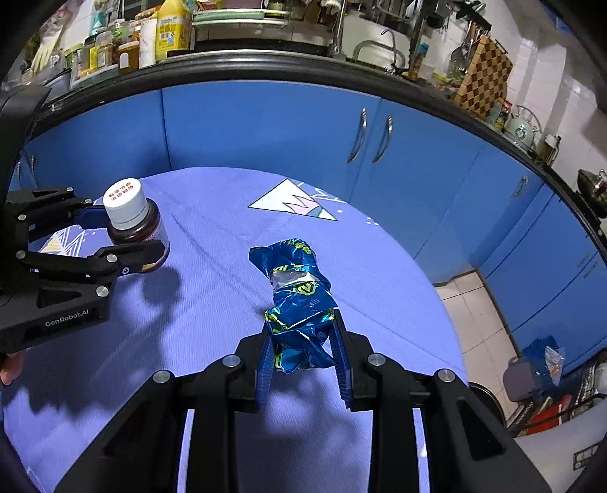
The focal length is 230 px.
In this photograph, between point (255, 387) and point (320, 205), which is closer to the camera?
point (255, 387)

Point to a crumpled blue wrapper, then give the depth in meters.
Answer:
(298, 300), 0.108 meters

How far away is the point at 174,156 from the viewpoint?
13.28 inches

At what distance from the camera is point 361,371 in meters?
0.071

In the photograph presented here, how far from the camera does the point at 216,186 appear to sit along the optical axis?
1.018ft

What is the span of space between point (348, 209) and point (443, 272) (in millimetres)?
892

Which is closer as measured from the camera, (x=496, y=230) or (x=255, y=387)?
(x=255, y=387)

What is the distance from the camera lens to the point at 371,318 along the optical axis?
0.215m

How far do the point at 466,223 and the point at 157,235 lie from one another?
2.978 ft

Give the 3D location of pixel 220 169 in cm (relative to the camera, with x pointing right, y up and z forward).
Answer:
(-13.4, 14.1, 34.0)

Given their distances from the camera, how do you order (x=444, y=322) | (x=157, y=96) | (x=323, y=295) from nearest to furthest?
1. (x=323, y=295)
2. (x=444, y=322)
3. (x=157, y=96)

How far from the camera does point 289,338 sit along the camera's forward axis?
9.7cm

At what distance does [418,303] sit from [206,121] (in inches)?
15.75

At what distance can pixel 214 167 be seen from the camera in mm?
342

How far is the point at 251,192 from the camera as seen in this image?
0.311 metres

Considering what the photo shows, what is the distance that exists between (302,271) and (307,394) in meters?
0.108

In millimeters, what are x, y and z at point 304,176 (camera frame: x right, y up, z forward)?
(1, 158, 438)

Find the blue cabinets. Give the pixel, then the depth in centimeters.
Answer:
[266, 125], 34.0 centimeters

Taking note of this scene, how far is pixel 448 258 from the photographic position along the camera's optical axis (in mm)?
869
